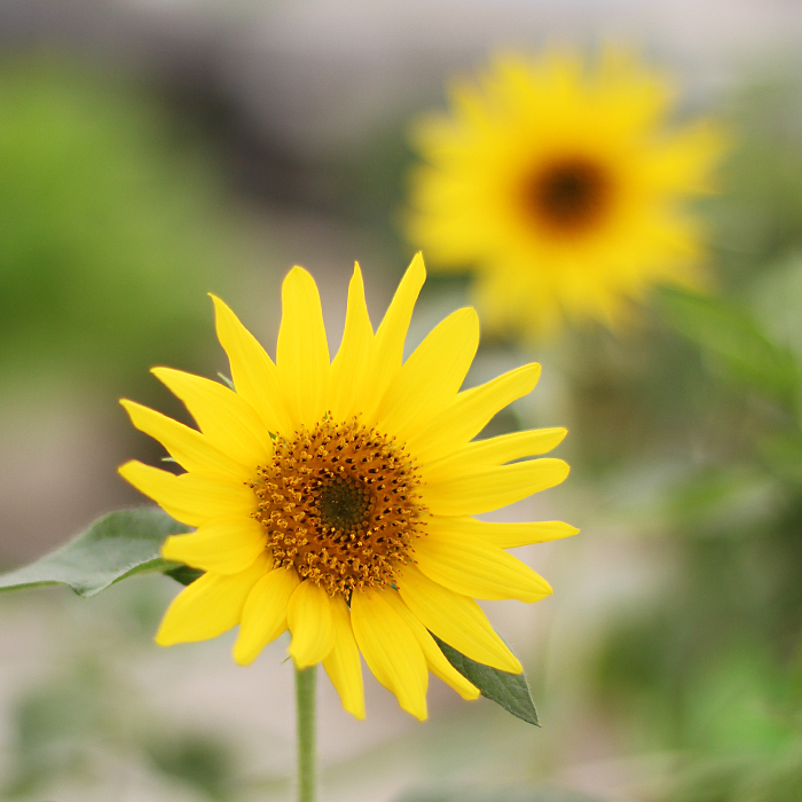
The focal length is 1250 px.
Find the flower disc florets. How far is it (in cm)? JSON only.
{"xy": [340, 505], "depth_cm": 28.6}
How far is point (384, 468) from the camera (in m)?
0.279
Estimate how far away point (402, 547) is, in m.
0.275
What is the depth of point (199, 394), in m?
0.245
